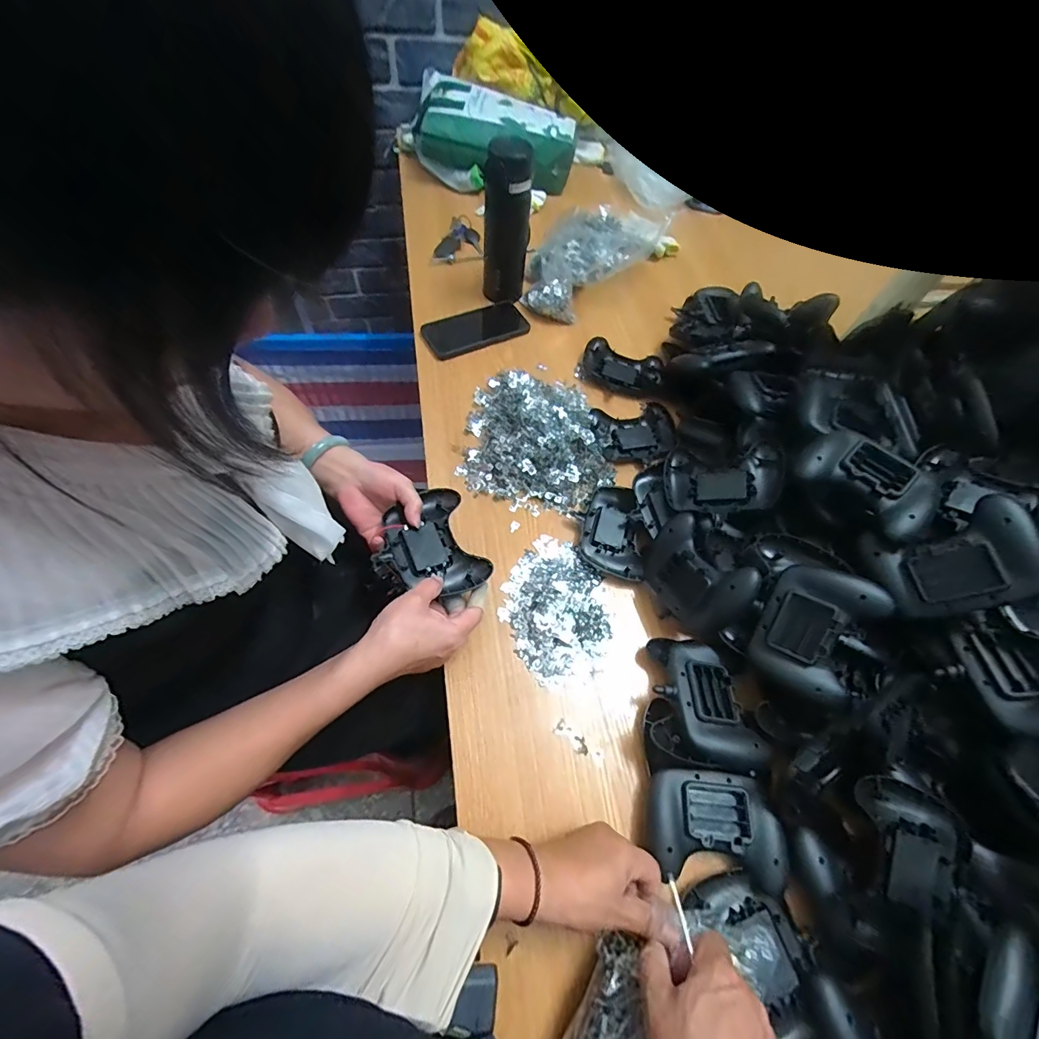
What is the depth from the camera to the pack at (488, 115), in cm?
99.2
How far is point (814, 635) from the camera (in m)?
0.412
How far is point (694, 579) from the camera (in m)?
0.475
